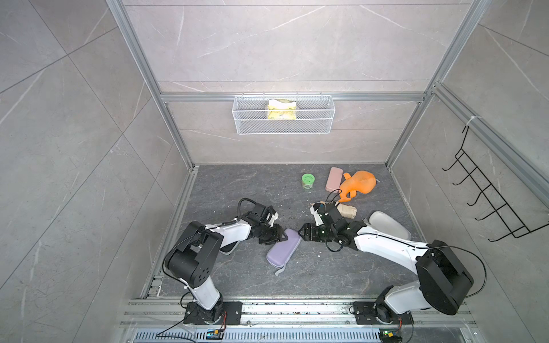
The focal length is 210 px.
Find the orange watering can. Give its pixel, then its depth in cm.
(364, 181), 105.6 cm
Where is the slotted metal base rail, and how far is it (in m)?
(250, 322), 0.743 m
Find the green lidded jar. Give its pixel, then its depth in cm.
(308, 179), 110.2 cm
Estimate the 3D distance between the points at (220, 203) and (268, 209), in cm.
37.5
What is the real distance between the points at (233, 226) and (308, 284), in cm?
42.4
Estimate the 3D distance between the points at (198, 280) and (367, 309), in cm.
62.5
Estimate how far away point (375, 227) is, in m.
0.985
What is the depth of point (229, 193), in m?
1.105
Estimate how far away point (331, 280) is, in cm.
82.8
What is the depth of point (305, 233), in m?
0.780
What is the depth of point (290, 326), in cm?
72.9
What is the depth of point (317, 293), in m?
0.799
